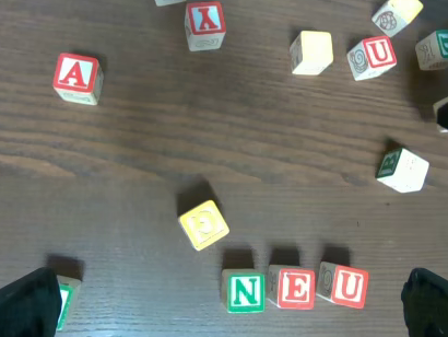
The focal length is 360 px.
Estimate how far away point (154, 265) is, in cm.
29.5
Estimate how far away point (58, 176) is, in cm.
29.1
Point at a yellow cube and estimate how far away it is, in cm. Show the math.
Position in the image: (311, 46)
Edges: (311, 31), (311, 74)
Span in pixels = 74 - 31 = 43 px
Real span ≈ 4.0 cm
Depth = focal length * real span / span in pixels = 360 * 4.0 / 43 = 33.5 cm
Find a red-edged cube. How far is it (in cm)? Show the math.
Position in the image: (290, 290)
Edges: (291, 267), (291, 309)
Span in pixels = 309 - 267 = 42 px
Real span ≈ 3.2 cm
Depth = focal length * real span / span in pixels = 360 * 3.2 / 42 = 27.4 cm
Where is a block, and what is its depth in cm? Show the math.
Position in the image: (202, 222)
Edges: (186, 235), (221, 216)
Span in pixels = sqrt((221 - 186)^2 + (235 - 216)^2) = 40 px
Real span ≈ 3.1 cm
Depth = focal length * real span / span in pixels = 360 * 3.1 / 40 = 27.9 cm
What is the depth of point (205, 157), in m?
0.32
